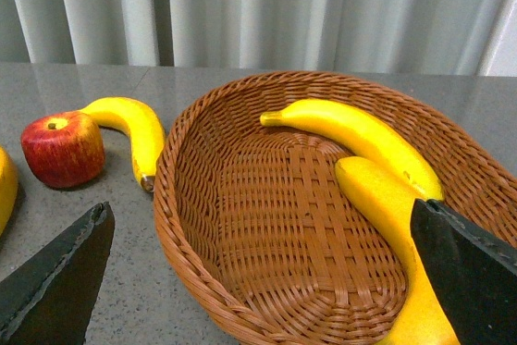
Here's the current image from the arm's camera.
[request] Tell me the along-axis distance from the gripper's tips to the apple located at (65, 149). Measure in centimetres. No need to be exact.
[reply] 20 cm
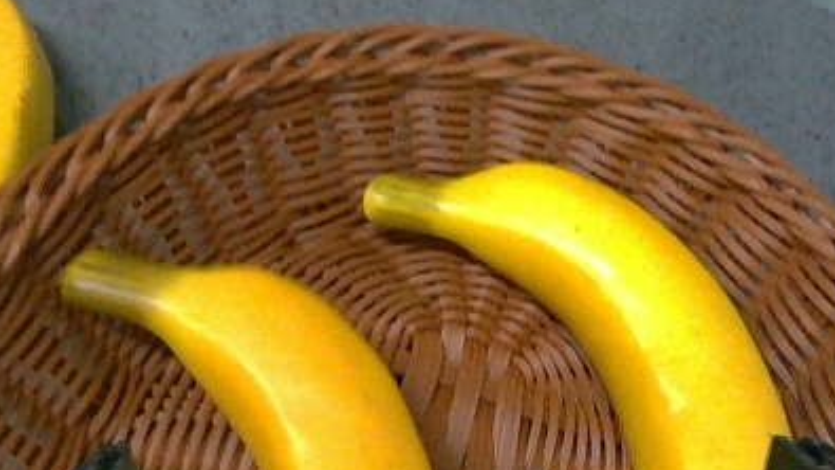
[request] Tell me the along-axis distance from the gripper's tips to the banana basket located at (313, 94). Measure in centimetres. No need to be exact.
[reply] 17 cm
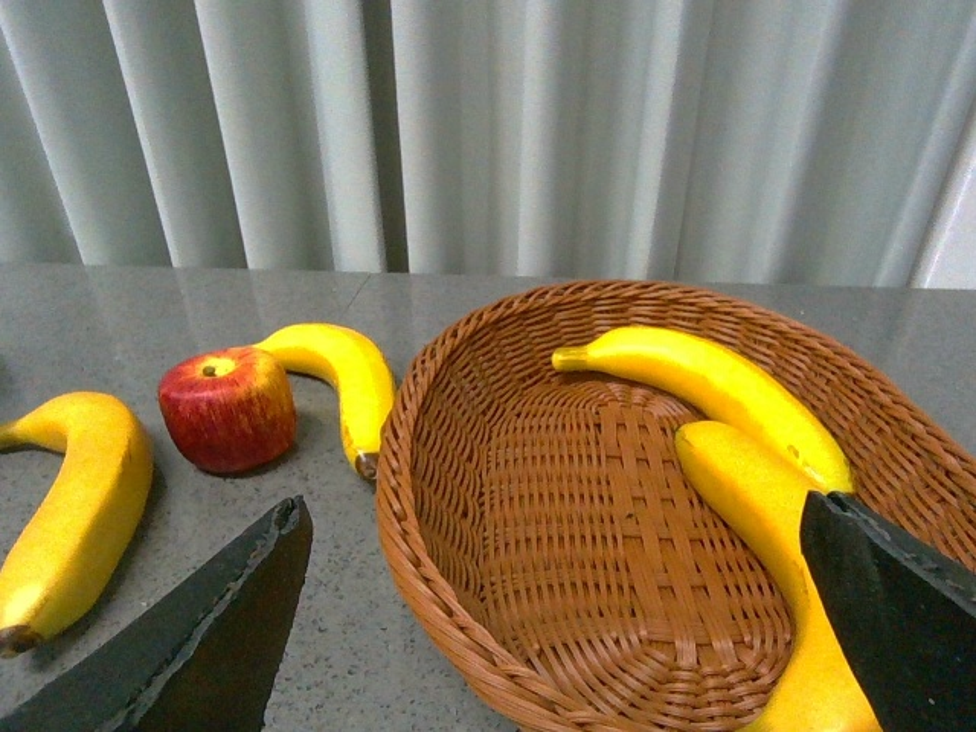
[request] Tell me the along-axis distance from the gripper's tips to the slim banana located at (717, 383). Measure in centimetres. No need to be exact.
[reply] 23 cm
